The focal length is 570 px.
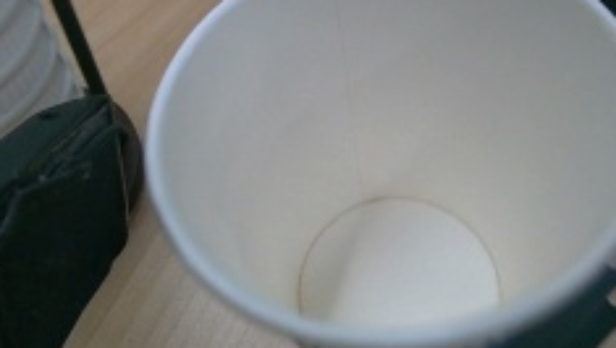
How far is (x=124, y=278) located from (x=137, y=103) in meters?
0.096

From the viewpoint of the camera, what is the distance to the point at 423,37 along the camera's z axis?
4.39 inches

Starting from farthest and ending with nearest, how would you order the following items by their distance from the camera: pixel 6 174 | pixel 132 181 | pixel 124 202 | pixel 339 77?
pixel 132 181 > pixel 339 77 > pixel 124 202 > pixel 6 174

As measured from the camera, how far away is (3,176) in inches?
2.85

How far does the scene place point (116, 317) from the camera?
0.739ft

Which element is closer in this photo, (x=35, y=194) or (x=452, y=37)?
(x=35, y=194)

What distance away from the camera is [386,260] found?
12.8 centimetres

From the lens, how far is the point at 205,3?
13.10 inches

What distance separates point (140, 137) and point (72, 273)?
201 millimetres

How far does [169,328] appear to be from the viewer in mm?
222

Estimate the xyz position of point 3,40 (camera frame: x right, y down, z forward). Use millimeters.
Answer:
(-93, -41, 175)

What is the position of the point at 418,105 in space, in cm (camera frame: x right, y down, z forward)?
(2.1, -1.3, 10.9)

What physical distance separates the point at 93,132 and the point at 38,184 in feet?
0.050

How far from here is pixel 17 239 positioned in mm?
70

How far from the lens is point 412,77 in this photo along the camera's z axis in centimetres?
11.2

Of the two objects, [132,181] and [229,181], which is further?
[132,181]

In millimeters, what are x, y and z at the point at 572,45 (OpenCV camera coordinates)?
(44, -22, 92)

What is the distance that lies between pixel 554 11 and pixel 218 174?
6.4 centimetres

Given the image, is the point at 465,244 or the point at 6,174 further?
the point at 465,244

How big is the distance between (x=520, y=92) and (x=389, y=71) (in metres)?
0.027

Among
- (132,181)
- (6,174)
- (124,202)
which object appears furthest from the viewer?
(132,181)

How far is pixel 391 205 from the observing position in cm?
13.6

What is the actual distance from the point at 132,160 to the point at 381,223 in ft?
0.518
